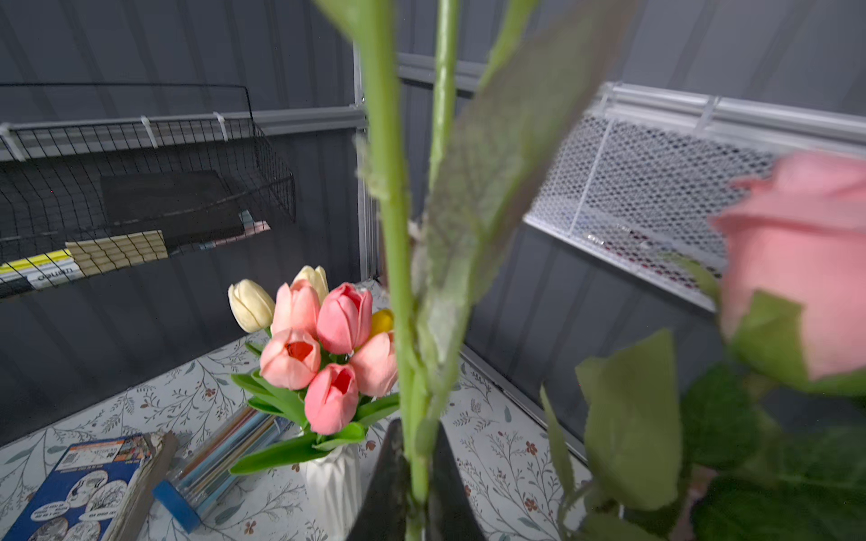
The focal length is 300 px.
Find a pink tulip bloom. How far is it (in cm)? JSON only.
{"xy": [332, 393], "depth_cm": 17.4}
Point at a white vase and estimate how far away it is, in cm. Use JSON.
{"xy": [335, 470], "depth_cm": 29.7}
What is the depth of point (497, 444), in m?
0.48
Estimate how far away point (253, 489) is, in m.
0.41
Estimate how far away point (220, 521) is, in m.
0.38
